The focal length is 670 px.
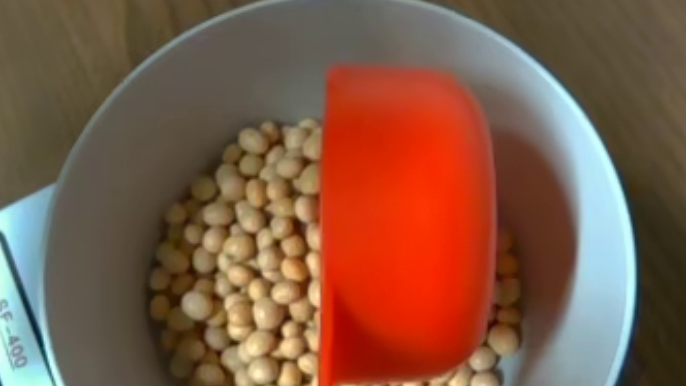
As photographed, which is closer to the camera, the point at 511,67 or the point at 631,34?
the point at 511,67

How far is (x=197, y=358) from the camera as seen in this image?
16.2 cm

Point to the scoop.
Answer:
(408, 238)

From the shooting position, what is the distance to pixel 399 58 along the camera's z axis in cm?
16.1

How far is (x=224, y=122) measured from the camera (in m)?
0.17

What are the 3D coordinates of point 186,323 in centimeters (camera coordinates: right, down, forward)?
(-3.9, 3.3, 16.5)

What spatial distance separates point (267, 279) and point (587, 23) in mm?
155

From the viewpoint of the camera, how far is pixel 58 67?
25.0 centimetres

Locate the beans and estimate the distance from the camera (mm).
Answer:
[240, 298], 163 mm

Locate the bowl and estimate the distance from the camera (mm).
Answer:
(108, 174), 152 mm

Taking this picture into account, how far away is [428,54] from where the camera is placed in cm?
15.6

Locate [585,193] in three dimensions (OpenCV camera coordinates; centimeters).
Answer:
(4.9, 0.0, 13.9)

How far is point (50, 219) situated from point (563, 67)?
0.18m

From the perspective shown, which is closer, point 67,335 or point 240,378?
point 67,335

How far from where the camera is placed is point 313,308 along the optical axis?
0.539 ft

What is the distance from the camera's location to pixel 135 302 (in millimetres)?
161

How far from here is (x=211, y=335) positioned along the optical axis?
16.4cm

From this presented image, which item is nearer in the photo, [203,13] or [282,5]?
[282,5]

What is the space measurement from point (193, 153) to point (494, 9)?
0.13 meters
